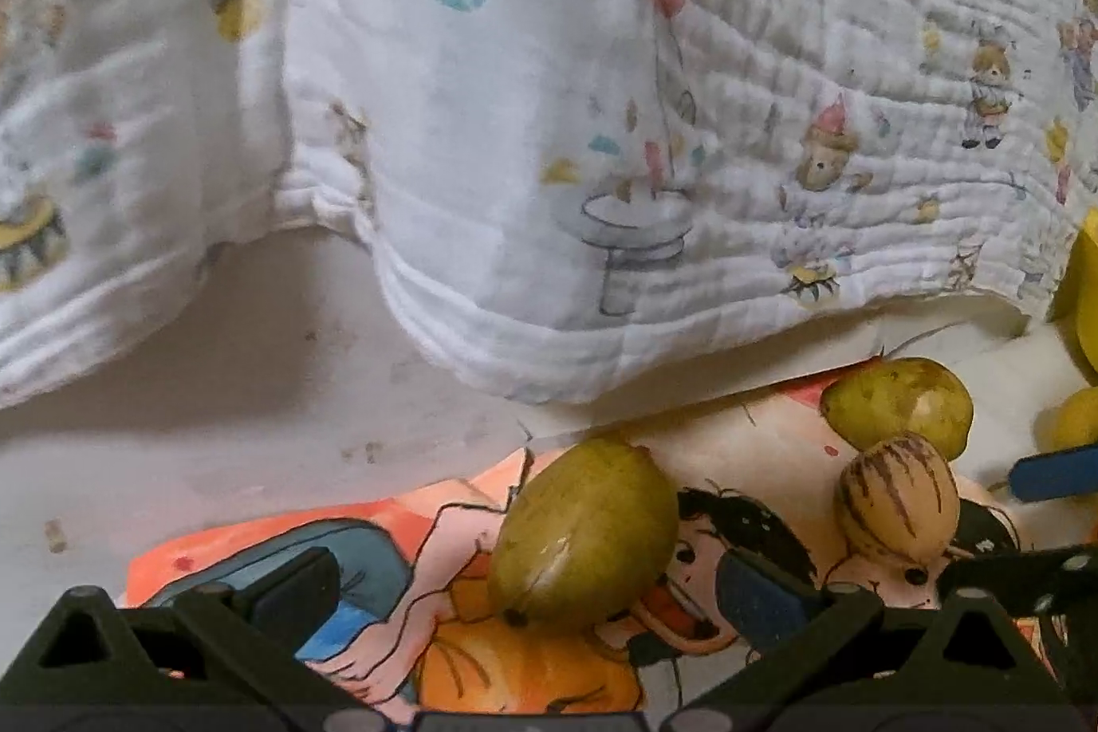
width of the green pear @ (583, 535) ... 0.068 meters
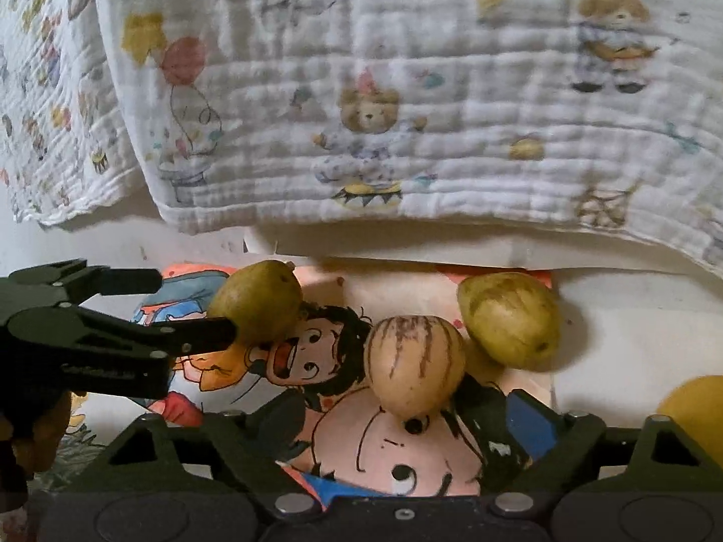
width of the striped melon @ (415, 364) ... 0.050 meters
